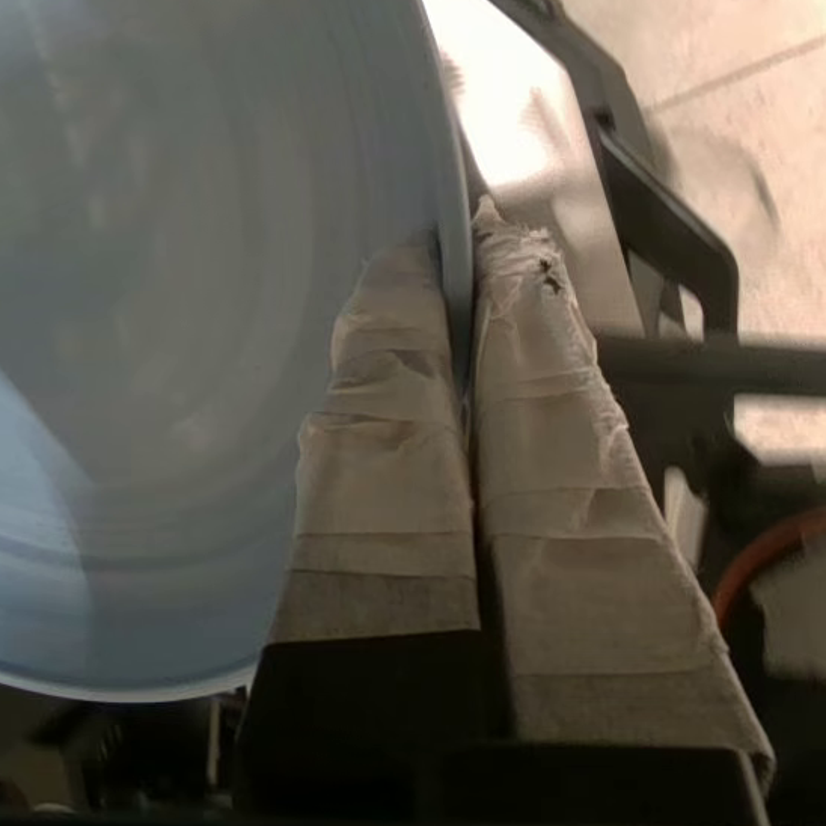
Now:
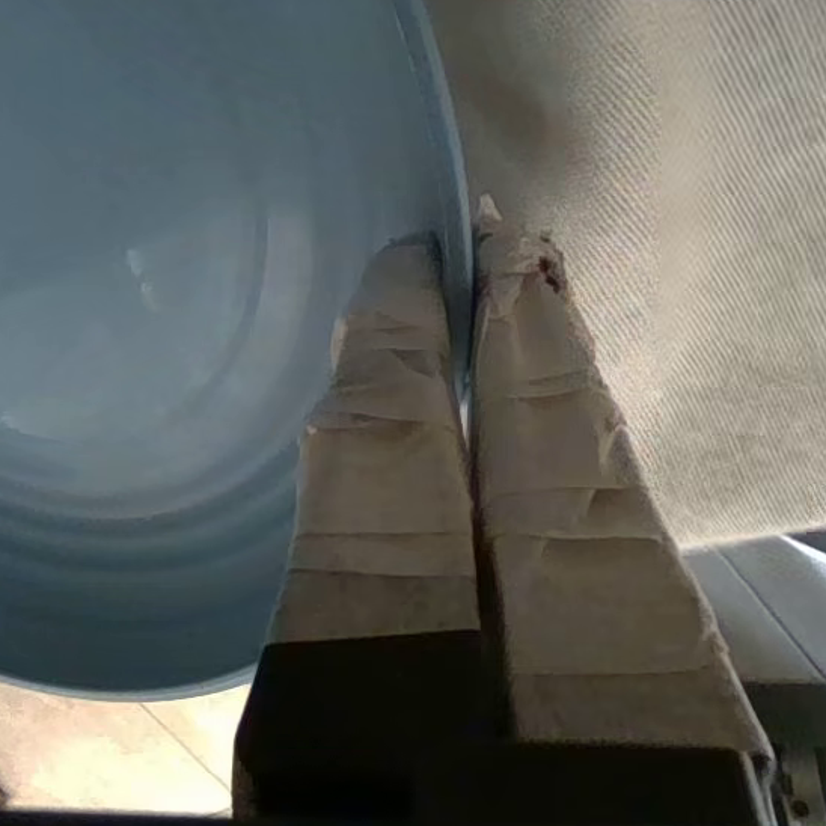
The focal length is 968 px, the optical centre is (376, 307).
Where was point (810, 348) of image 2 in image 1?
out of view
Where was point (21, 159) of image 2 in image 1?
out of view
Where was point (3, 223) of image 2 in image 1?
out of view
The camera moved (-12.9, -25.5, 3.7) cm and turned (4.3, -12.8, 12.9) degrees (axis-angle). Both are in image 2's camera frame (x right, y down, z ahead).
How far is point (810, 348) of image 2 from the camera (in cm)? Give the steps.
Match in image 1: out of view, so can't triangulate
Depth by eye ≈ 14.8 cm
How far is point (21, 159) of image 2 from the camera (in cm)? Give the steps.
Match in image 1: out of view, so can't triangulate
Depth by eye ≈ 18.0 cm
